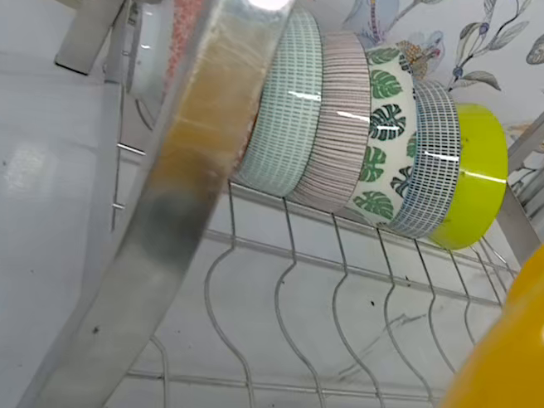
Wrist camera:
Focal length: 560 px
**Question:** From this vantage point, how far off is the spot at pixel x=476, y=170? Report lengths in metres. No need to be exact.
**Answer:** 0.37 metres

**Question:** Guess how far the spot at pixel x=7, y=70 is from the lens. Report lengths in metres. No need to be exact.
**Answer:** 0.39 metres

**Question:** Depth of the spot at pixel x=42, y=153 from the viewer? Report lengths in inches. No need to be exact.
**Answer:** 14 inches

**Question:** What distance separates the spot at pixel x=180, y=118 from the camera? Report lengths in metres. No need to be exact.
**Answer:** 0.15 metres

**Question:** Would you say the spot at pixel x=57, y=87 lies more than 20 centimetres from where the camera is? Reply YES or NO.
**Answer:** YES

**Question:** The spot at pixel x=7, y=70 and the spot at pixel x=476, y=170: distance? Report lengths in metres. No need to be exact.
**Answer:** 0.30 metres

